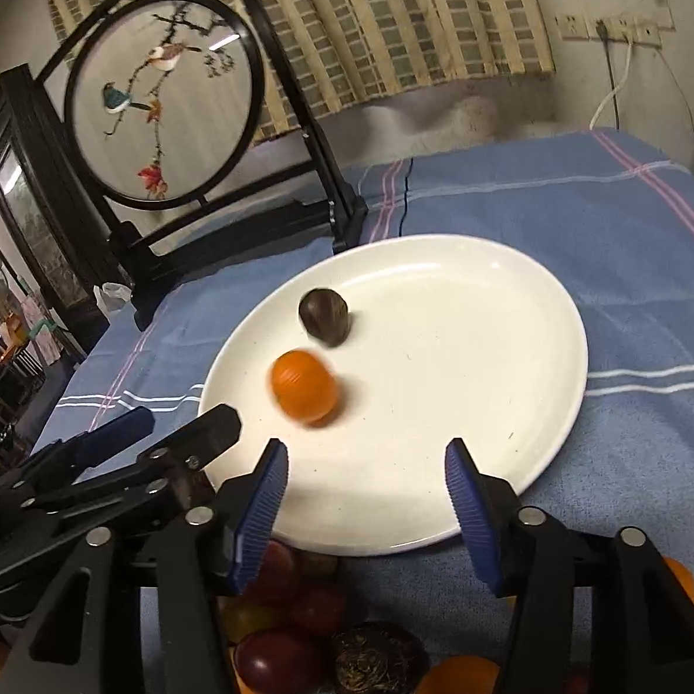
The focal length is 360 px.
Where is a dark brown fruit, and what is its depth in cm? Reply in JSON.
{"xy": [324, 317], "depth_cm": 26.0}
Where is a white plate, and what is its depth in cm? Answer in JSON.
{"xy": [483, 337], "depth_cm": 23.2}
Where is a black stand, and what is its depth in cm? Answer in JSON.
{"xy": [160, 102], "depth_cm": 29.9}
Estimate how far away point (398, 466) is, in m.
0.191
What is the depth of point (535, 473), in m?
0.133
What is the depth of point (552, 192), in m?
0.346
